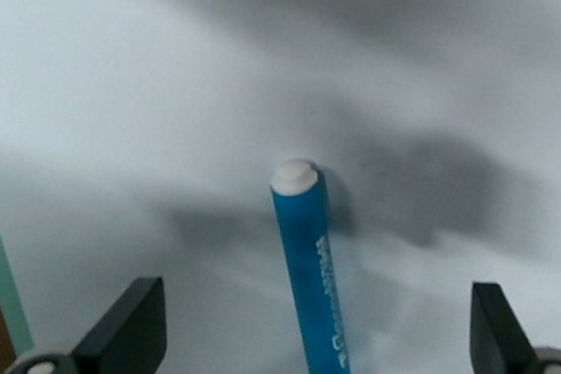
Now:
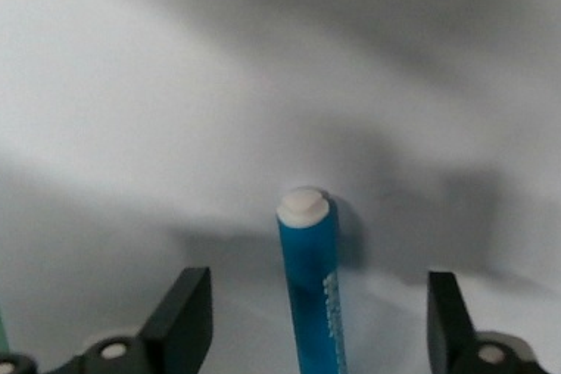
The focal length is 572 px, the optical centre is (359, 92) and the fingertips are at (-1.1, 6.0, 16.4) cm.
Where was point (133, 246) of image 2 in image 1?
[137, 226]
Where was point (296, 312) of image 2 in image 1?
[293, 273]
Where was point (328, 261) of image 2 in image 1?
[319, 225]
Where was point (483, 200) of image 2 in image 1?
[458, 166]
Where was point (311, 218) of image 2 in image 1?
[301, 186]
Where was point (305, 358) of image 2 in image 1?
[302, 314]
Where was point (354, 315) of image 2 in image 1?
[345, 274]
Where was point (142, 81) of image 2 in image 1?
[141, 71]
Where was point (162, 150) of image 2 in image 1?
[162, 134]
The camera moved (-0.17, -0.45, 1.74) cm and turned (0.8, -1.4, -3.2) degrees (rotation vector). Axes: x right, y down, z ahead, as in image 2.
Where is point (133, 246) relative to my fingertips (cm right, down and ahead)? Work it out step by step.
In image 1: (137, 226)
Lens distortion: small
Corrected for the turn = (137, 226) rotated by (-0.8, 1.4, 3.2) degrees = (145, 221)
Parallax in y = 221 - 246 = -25 px
Pixels from centre = 221 - 92 = 129 px
Depth = (focal length · move down - pixels from centre · move ahead) / parallax = (572 · (-0.45) - 129 · 1.74) / (-25) = (-257.4 - 224.46) / (-25) = -481.86 / (-25) = 19.3 cm
Right of the camera = (x - centre x) · depth / focal length = (133 - 359) · 19.3 / 572 = -7.6 cm
Down from the camera = (y - centre y) · depth / focal length = (246 - 92) · 19.3 / 572 = 5.2 cm
From the fingertips = (right, down, depth) - fingertips = (-7.6, 5.2, 19.3) - (-1.1, 6.0, 16.4) = (-6.5, -0.8, 2.9) cm
If I closed now, would that point be between the fingertips? no
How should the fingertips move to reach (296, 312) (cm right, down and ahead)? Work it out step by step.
In image 1: (293, 273)
Lens distortion: small
Corrected for the turn = (293, 273) rotated by (-0.8, 1.4, 3.2) degrees = (297, 278)
Parallax in y = 278 - 312 = -34 px
Pixels from centre = 278 - 92 = 186 px
Depth = (focal length · move down - pixels from centre · move ahead) / parallax = (572 · (-0.45) - 186 · 1.74) / (-34) = (-257.4 - 323.64) / (-34) = -581.04 / (-34) = 17.1 cm
Right of the camera = (x - centre x) · depth / focal length = (296 - 359) · 17.1 / 572 = -1.9 cm
Down from the camera = (y - centre y) · depth / focal length = (312 - 92) · 17.1 / 572 = 6.6 cm
From the fingertips = (right, down, depth) - fingertips = (-1.9, 6.6, 17.1) - (-1.1, 6.0, 16.4) = (-0.8, 0.6, 0.7) cm
If I closed now, would that point be between the fingertips? maybe
